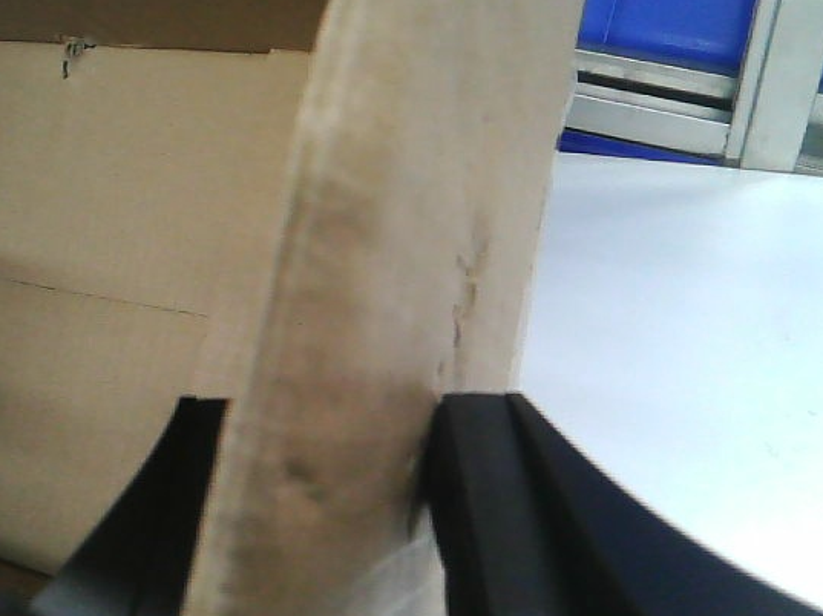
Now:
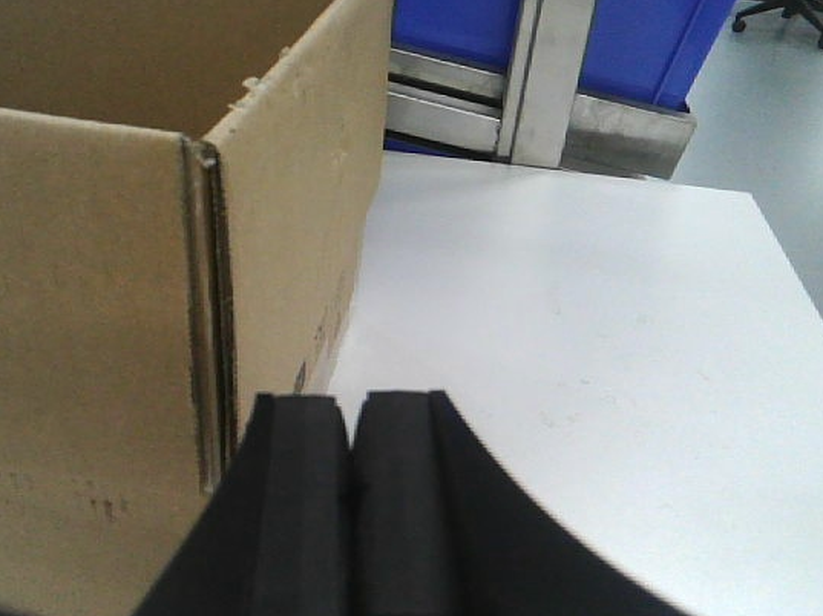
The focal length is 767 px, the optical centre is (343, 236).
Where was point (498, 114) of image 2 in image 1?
[728, 116]
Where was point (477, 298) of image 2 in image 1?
[704, 321]
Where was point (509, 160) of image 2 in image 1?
[739, 163]
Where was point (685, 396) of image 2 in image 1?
out of view
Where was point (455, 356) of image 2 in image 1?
[683, 382]
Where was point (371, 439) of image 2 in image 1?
on the gripper
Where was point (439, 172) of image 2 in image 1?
[663, 180]
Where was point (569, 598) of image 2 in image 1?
on the gripper
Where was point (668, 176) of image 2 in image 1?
out of view
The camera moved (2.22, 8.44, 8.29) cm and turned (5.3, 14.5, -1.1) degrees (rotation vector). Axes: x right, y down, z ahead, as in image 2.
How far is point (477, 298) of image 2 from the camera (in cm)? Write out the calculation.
In image 1: (704, 321)
Lens distortion: small
With the camera's turn undone = (704, 321) rotated by (-5.3, -14.5, 1.1) degrees = (489, 389)
Shift in y = 389 - 298 = 91 px
Pixels from centre = 389 - 236 = 153 px
Depth = (focal length * move down - pixels from centre * move ahead) / shift = (767 * 8.44 - 153 * 8.29) / 91 = (6473.48 - 1268.37) / 91 = 5205.11 / 91 = 57.2 cm
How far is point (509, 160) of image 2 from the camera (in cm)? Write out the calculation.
In image 1: (739, 163)
Lens distortion: small
With the camera's turn undone = (739, 163) rotated by (-5.3, -14.5, 1.1) degrees = (517, 243)
Shift in y = 243 - 160 = 83 px
Pixels from centre = 243 - 236 = 7 px
Depth = (focal length * move down - pixels from centre * move ahead) / shift = (767 * 8.44 - 7 * 8.29) / 83 = (6473.48 - 58.03) / 83 = 6415.45 / 83 = 77.3 cm
